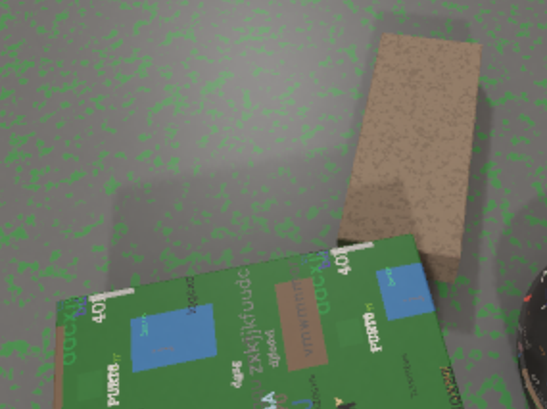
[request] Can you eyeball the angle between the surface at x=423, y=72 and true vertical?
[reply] 90°.
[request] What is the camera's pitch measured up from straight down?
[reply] 32°.
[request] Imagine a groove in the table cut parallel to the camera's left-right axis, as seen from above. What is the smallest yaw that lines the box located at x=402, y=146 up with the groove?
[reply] 76°.
